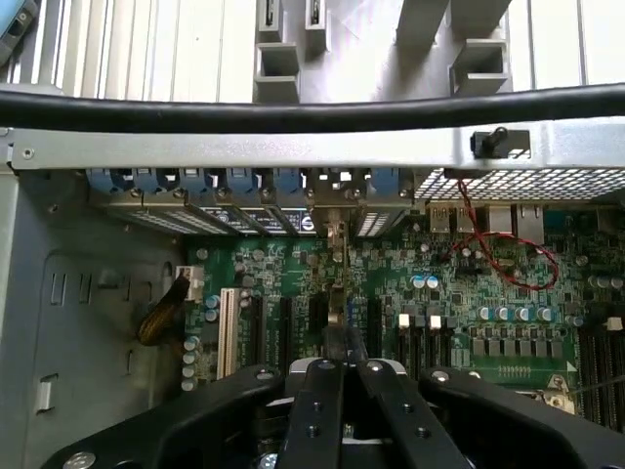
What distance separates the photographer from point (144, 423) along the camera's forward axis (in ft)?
0.275

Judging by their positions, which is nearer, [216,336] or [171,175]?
[171,175]

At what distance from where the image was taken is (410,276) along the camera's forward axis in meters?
0.272

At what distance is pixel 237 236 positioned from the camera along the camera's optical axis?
0.285m

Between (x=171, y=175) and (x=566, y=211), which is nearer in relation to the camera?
(x=171, y=175)

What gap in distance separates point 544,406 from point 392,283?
0.182 m

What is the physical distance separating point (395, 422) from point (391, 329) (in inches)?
7.50

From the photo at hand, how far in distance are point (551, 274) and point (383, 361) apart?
0.205 m

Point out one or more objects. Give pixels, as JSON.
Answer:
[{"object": "gpu", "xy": [339, 294]}]

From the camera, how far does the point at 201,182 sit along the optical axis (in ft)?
0.533

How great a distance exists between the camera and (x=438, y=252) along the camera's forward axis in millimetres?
271

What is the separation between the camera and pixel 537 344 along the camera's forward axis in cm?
25.8

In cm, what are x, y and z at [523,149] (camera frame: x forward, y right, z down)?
(12.8, 7.1, -3.0)

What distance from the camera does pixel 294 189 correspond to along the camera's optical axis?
16.5 centimetres

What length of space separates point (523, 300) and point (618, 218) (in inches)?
3.15

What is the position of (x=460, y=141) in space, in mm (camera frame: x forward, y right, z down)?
(129, 50, -33)

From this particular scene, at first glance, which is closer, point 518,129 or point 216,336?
point 518,129

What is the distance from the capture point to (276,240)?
28.2 cm
